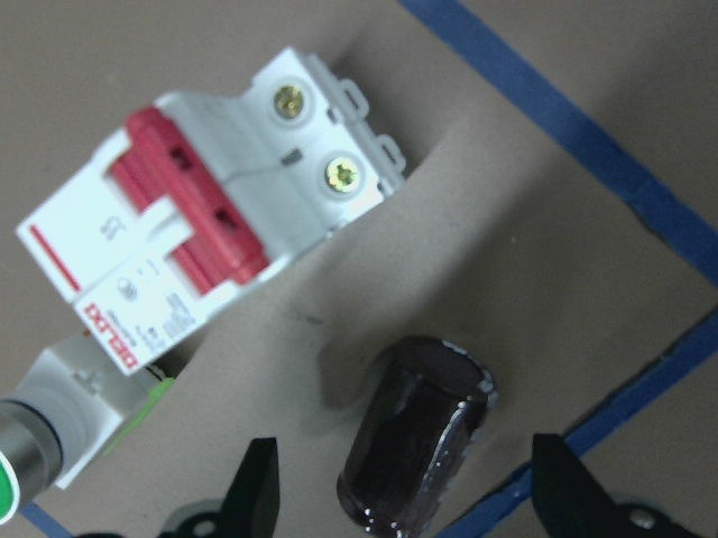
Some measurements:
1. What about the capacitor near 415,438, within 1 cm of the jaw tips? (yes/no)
no
